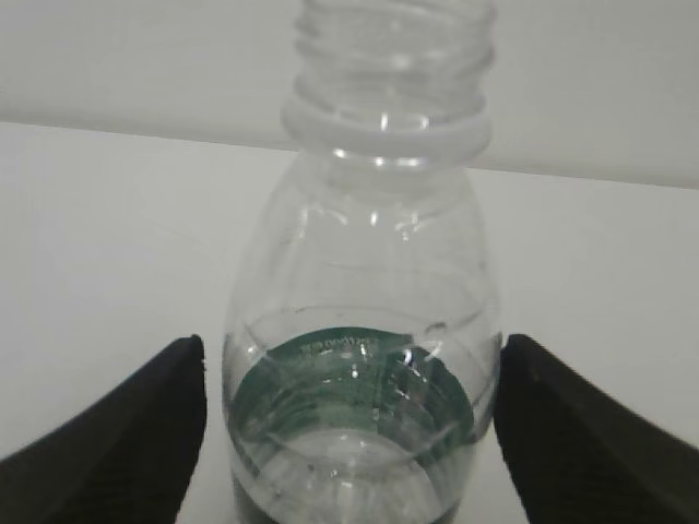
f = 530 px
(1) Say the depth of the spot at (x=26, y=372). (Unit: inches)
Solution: Relative to the camera, the spot at (x=26, y=372) sits at a depth of 9.0 in.
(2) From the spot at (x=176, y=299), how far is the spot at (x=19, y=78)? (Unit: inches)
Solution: Going straight from the spot at (x=176, y=299) to the spot at (x=19, y=78) covers 11.3 in.
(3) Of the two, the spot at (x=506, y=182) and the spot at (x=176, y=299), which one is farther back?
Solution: Of the spot at (x=506, y=182) and the spot at (x=176, y=299), the one sitting further away is the spot at (x=506, y=182).
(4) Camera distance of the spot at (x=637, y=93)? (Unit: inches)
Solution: The range from the camera to the spot at (x=637, y=93) is 16.1 in.
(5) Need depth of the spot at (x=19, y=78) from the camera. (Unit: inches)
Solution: The picture puts the spot at (x=19, y=78) at a depth of 17.0 in.
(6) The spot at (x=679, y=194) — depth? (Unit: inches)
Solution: From the viewpoint of this photo, the spot at (x=679, y=194) is 16.3 in away.
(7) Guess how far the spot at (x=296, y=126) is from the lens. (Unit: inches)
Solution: Relative to the camera, the spot at (x=296, y=126) sits at a depth of 17.5 in.
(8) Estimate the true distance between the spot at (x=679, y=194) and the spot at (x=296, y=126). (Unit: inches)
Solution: The actual distance between the spot at (x=679, y=194) and the spot at (x=296, y=126) is close to 12.0 in.
